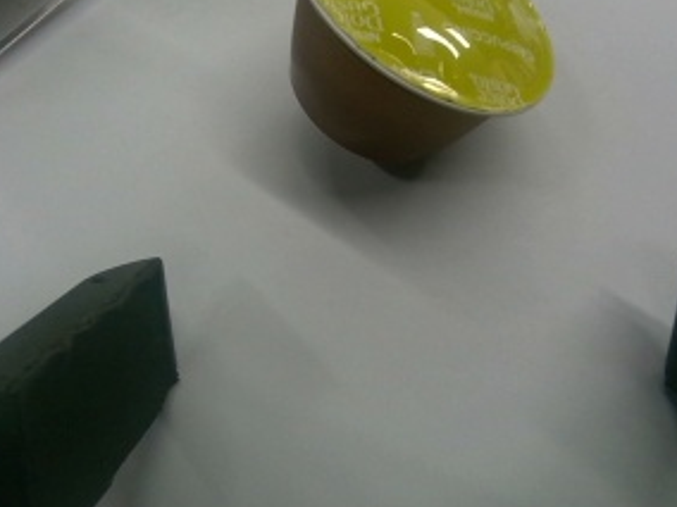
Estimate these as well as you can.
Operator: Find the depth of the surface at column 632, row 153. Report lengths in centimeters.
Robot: 11.6 centimeters.
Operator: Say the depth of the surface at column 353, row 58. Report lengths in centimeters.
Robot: 8.1 centimeters.
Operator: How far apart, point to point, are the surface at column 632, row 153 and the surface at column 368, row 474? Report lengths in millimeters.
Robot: 93 millimeters.
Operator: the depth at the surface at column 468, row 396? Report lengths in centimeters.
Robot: 9.5 centimeters.
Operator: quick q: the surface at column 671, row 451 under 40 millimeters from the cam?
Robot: No.
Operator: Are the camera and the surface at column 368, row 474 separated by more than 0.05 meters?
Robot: Yes.
